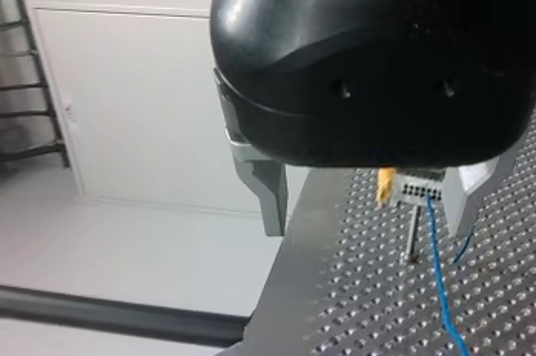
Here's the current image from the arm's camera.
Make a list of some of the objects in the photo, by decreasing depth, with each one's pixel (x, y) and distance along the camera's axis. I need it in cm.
- white cabinet: [143, 120], 159.2 cm
- metal post: [409, 255], 46.7 cm

